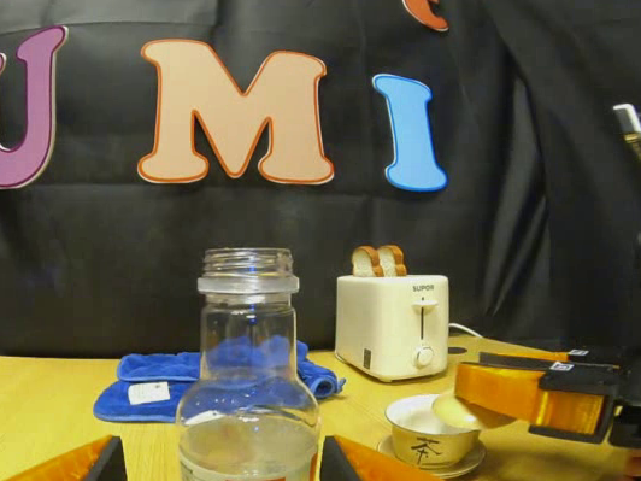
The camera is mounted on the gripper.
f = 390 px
The bottle at <247, 438> sits 11.0 centimetres from the camera.
The estimated distance from the bottle at <247, 438> to the surface at <6, 314> is 60.5 centimetres.
Between the surface at <518, 84> and the surface at <474, 389>, the more distant from the lens is the surface at <518, 84>.
The photo places the surface at <203, 213> at a depth of 59.5 centimetres.
Looking through the camera, the surface at <258, 423> is about 11.3 centimetres away.
